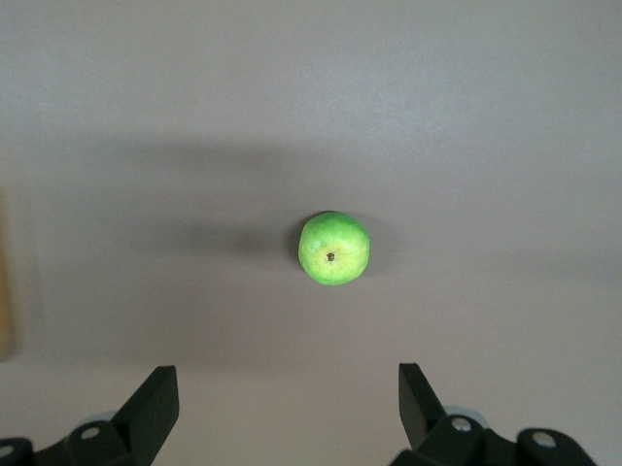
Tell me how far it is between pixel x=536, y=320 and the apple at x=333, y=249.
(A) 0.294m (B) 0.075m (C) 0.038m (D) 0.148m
A
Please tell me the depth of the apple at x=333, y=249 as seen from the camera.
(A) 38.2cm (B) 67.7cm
A
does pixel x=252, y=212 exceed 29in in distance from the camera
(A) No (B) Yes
A
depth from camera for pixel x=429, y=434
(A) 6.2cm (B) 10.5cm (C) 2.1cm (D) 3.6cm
B
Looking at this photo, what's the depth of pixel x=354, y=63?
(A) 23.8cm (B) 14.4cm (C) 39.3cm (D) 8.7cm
C
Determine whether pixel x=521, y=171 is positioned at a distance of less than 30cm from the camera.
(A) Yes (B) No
B
